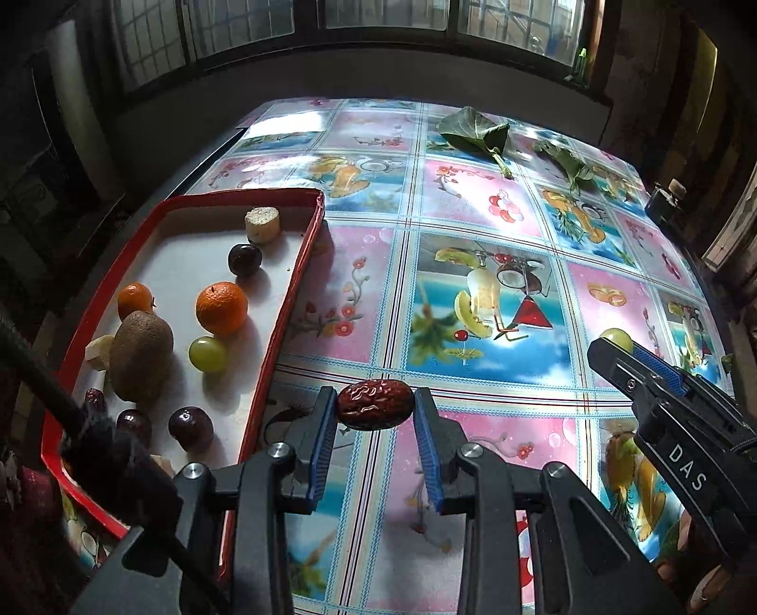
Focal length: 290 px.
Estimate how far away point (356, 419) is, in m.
0.109
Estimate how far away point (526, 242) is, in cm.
23.6
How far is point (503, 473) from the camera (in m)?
0.066
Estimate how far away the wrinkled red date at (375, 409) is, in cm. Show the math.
Actual span ≈ 2.1 cm
Edges: (374, 378), (377, 430)
Apparent span = √((377 − 374)² + (430 − 378)²) = 52 px
Depth = focal length × actual span ÷ apparent span = 290 × 2.1 ÷ 52 = 11.7 cm
